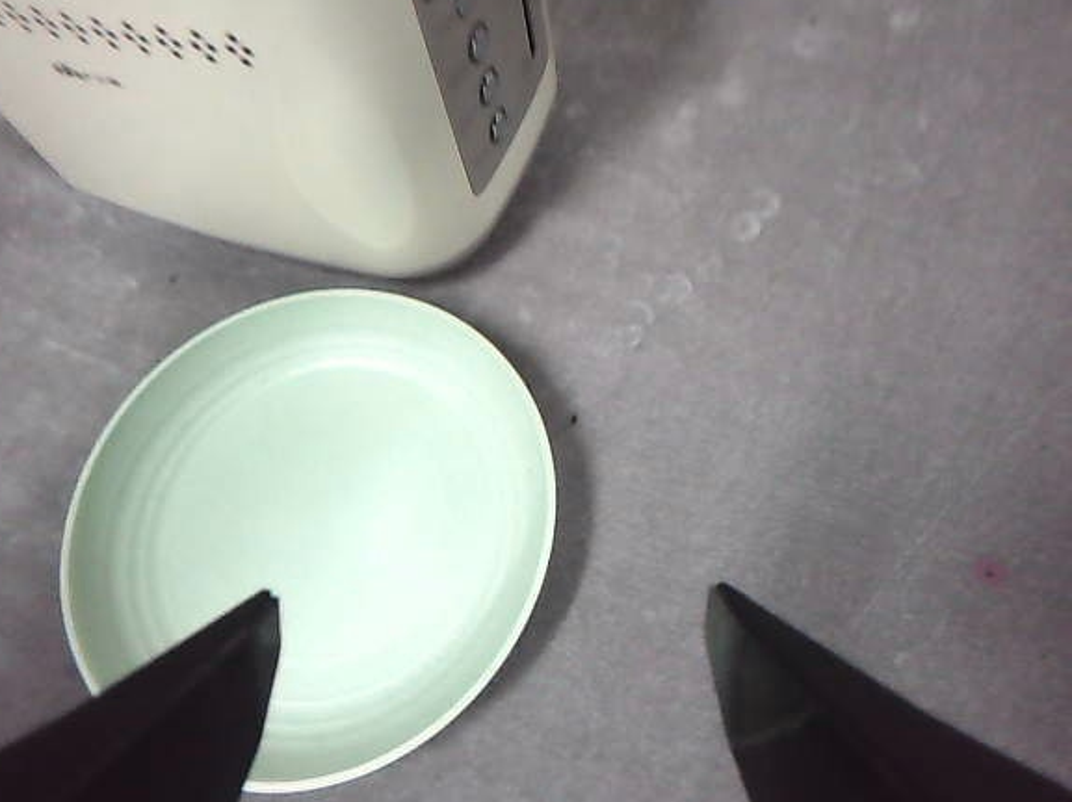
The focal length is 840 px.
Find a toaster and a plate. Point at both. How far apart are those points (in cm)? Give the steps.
Toaster: pixel (257, 121), depth ≈ 29.2 cm
Plate: pixel (313, 509), depth ≈ 35.0 cm
Difference across the image ≈ 14.2 cm
Depth difference = 35.0 - 29.2 = 5.8 cm
Distance = sqrt(difference across the image^2 + depth difference^2) = sqrt(14.2^2 + 5.8^2) = 15.3 cm
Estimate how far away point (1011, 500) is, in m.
0.305
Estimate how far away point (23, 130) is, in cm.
39.0
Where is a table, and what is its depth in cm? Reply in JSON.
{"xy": [812, 249], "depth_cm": 36.2}
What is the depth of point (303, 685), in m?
0.321
